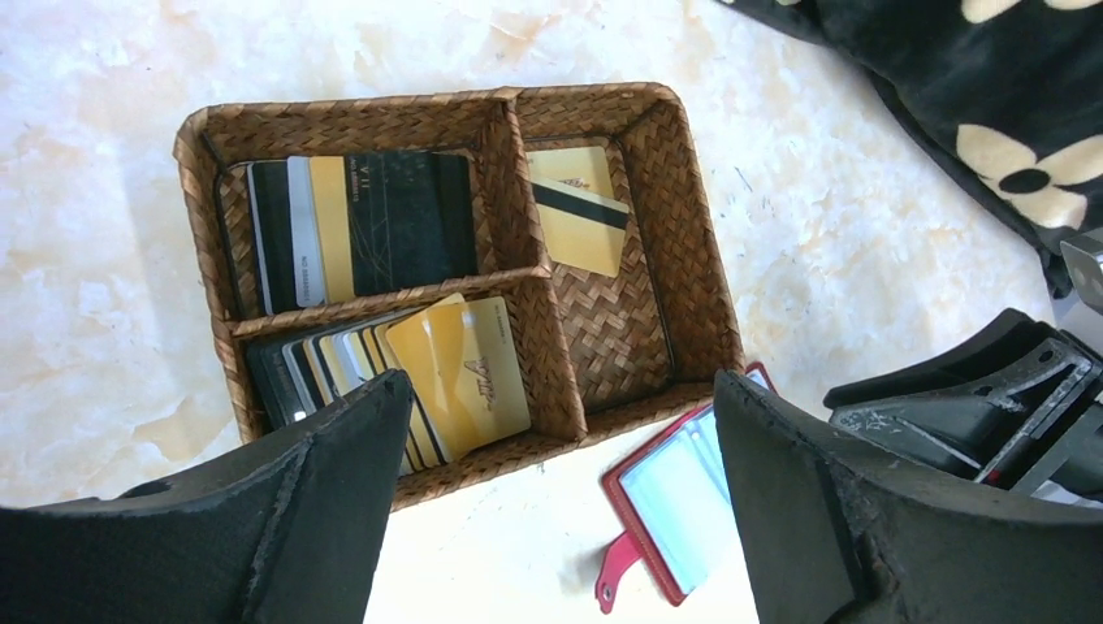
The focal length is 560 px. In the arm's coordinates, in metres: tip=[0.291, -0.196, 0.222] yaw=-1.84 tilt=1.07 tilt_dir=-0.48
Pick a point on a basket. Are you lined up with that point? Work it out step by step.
Basket: at (626, 338)
Spot straight below the gripper: (441, 396)
Error right in the picture: about 0.129 m
Error up in the picture: about 0.041 m
Picture right, in the arm's axes = (cos(yaw), sin(yaw)) = (cos(-1.84), sin(-1.84)) = (-0.266, -0.964)
Picture up, in the arm's axes = (-sin(yaw), cos(yaw)) = (0.964, -0.266)
Move = error right * picture right + error up * picture up = 0.129 * (-0.266, -0.964) + 0.041 * (0.964, -0.266) = (0.005, -0.135) m
Goal = tip + move = (0.291, -0.196) + (0.005, -0.135) = (0.296, -0.331) m
Distance to move = sqrt(0.005^2 + (-0.135)^2) = 0.135 m
Lined up (within 0.02 m)? 0.135 >= 0.02, so no
